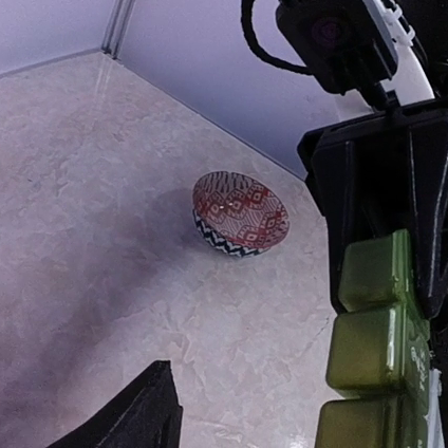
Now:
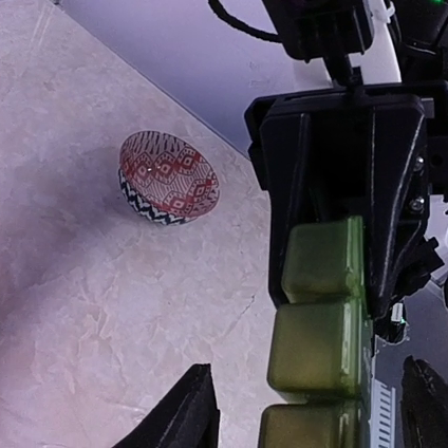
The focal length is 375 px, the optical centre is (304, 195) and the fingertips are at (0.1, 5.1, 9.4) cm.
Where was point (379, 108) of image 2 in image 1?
[415, 126]
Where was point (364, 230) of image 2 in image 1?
[409, 240]
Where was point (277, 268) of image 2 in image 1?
[335, 282]
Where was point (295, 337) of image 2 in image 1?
[349, 341]
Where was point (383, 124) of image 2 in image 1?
[419, 140]
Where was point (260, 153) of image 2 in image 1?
[314, 182]
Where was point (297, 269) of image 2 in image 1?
[351, 282]
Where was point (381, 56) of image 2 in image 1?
[413, 77]
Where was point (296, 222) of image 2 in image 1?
[350, 240]
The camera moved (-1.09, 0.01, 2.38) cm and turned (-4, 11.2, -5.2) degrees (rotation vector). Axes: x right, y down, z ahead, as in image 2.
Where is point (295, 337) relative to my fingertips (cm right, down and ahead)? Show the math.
Same point in image 1: (349, 341)
Lens distortion: large, but it mostly cancels out here
With the camera's turn undone = (349, 341) rotated by (4, -11.2, 5.2) degrees = (263, 312)
Disparity in x = 263 − 295 = -32 px
Pixels from centre = 263 − 304 = -41 px
Depth = (focal length × move right − pixels from centre × move ahead) ÷ disparity = (375 × (-1.09) − (-41) × 2.38) ÷ (-32) = (-408.75 − (-97.58)) ÷ (-32) = -311.17 ÷ (-32) = 9.7 cm
Right of the camera ≈ -0.2 cm
Down from the camera ≈ 3.9 cm
Offset = (right, down, depth) − fingertips = (-0.2, 3.9, 9.7) − (0.1, 5.1, 9.4) = (-0.3, -1.2, 0.3) cm
Would the fingertips close on that exact spot? maybe
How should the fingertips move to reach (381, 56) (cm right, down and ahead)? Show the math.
Same point in image 1: (413, 77)
Lens distortion: large, but it mostly cancels out here
With the camera's turn undone = (413, 77) rotated by (4, -11.2, 5.2) degrees = (350, 60)
Disparity in x = 350 − 381 = -31 px
Pixels from centre = 350 − 304 = 46 px
Depth = (focal length × move right − pixels from centre × move ahead) ÷ disparity = (375 × (-1.09) − 46 × 2.38) ÷ (-31) = (-408.75 − 109.48) ÷ (-31) = -518.23 ÷ (-31) = 16.7 cm
Right of the camera ≈ 3.7 cm
Down from the camera ≈ -6.6 cm
Offset = (right, down, depth) − fingertips = (3.7, -6.6, 16.7) − (0.1, 5.1, 9.4) = (3.6, -11.7, 7.3) cm
Would the fingertips close on that exact spot? no
